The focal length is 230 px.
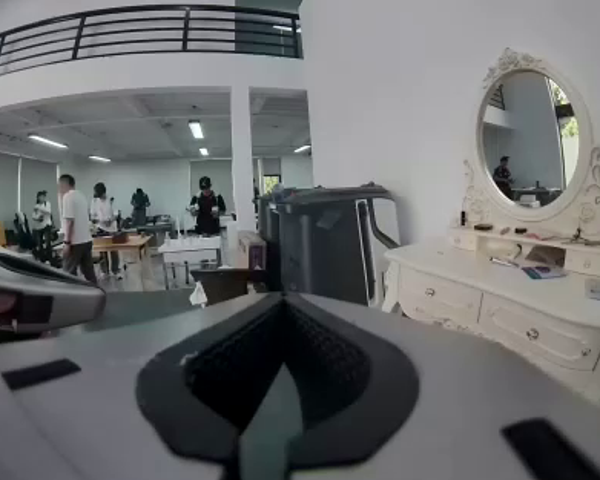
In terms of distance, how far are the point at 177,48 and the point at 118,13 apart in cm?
106.4

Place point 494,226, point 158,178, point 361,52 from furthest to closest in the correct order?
point 158,178 > point 361,52 > point 494,226

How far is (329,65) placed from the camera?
1.879 m

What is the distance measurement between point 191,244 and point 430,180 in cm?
246.7

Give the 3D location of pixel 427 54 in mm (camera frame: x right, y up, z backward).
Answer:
(741, 982, -937)

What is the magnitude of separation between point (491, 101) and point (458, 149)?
286 mm

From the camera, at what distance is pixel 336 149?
6.921 ft

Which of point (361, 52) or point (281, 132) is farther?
point (281, 132)

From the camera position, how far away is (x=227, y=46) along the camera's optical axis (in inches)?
86.05

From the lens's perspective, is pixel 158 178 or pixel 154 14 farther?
pixel 158 178

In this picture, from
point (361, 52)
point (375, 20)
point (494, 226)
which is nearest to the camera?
point (494, 226)

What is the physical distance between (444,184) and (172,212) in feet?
18.012

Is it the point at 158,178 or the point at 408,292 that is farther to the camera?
the point at 158,178

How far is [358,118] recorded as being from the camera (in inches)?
66.44

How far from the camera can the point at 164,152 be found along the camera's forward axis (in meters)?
4.666

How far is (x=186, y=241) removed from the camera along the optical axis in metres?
2.584

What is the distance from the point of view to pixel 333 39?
169.5 centimetres

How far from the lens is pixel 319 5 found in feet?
5.653

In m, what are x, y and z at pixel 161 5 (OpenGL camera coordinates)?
(-1.781, 2.882, -1.686)

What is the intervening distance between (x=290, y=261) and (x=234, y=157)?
164.6 centimetres

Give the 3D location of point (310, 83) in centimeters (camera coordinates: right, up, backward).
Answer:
(15.2, 184.6, -235.1)

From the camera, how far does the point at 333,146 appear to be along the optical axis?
2150 millimetres

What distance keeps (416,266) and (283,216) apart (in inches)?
30.42
